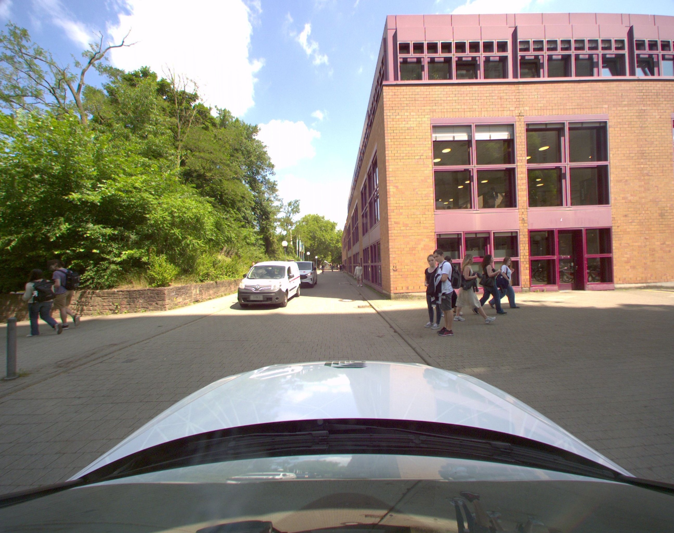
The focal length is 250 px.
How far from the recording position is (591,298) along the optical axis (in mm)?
8884

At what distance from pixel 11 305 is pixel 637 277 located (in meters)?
24.8

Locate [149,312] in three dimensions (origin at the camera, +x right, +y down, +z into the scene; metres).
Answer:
(-6.80, 1.65, 8.94)

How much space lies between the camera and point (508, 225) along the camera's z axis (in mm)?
10949

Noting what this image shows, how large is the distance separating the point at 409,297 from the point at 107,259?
1192 centimetres

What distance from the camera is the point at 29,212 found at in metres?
8.44

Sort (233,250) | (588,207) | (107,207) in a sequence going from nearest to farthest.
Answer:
(107,207)
(588,207)
(233,250)

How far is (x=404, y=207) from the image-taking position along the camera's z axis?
427 inches

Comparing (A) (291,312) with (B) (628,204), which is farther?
(B) (628,204)

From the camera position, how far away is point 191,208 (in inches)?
396

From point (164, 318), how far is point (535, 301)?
12262 millimetres

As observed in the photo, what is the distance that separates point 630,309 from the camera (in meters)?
6.87

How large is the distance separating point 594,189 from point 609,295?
5.25 m

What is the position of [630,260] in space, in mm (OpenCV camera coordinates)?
(12694, -196, 11092)

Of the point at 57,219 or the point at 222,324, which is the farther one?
the point at 57,219

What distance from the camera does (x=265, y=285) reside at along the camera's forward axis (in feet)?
30.4

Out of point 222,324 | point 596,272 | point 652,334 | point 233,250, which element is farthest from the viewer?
point 233,250

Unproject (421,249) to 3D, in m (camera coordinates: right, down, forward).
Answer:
(3.43, -0.67, 10.85)

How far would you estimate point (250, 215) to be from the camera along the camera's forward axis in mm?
31692

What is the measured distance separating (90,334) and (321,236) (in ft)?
244

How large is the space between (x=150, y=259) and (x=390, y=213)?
32.1ft

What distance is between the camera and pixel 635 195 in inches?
438

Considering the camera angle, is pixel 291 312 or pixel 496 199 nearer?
pixel 291 312
